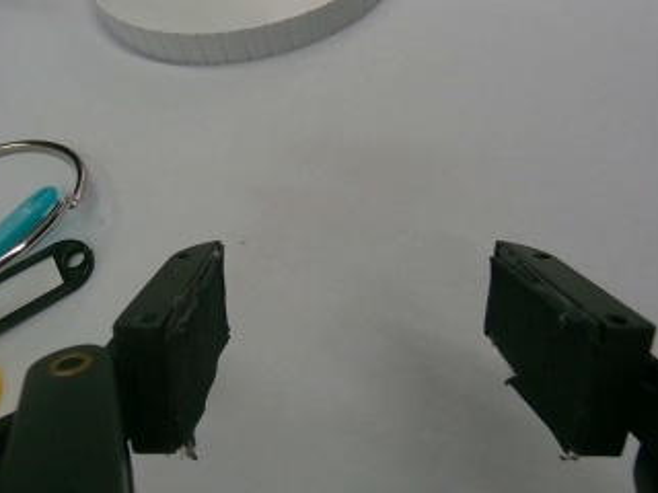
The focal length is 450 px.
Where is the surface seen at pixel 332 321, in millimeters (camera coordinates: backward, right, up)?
(-139, 1, -23)

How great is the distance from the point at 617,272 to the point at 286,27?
0.529 ft

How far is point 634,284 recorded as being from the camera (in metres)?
0.137

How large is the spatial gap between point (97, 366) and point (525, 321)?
0.239 ft

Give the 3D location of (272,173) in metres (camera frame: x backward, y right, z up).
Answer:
(-0.170, -0.022, 0.028)

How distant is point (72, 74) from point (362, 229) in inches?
6.51

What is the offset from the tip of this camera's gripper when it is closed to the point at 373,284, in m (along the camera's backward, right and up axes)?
(-0.031, 0.008, -0.006)

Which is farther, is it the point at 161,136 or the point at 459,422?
the point at 161,136

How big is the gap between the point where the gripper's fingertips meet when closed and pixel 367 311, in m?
0.031

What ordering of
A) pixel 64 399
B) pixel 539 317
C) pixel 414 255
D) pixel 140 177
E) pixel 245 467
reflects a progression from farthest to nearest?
pixel 140 177 > pixel 414 255 > pixel 245 467 > pixel 539 317 > pixel 64 399

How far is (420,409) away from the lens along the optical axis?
0.124m

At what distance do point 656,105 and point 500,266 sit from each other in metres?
0.134

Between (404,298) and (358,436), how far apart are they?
4.3 centimetres

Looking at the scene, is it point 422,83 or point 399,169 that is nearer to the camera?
point 399,169

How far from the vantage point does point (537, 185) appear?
0.158 m

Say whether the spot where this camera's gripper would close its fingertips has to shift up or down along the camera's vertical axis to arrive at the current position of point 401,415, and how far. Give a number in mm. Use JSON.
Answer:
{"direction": "down", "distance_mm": 40}

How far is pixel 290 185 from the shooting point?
16.6 centimetres

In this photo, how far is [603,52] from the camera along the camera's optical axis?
18.7 centimetres

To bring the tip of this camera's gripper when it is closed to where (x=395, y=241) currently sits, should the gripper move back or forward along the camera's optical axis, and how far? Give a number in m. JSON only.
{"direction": "forward", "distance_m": 0.038}

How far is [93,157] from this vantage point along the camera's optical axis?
0.183 meters

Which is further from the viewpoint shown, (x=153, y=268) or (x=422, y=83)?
(x=422, y=83)

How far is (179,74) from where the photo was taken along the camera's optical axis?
20.3cm

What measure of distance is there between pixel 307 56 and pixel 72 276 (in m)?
0.134

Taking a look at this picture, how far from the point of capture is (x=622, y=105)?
0.173 meters

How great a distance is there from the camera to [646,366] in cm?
6.7

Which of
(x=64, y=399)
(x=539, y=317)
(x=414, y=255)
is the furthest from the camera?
(x=414, y=255)

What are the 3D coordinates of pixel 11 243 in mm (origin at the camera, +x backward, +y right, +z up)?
(-154, -113, 1)
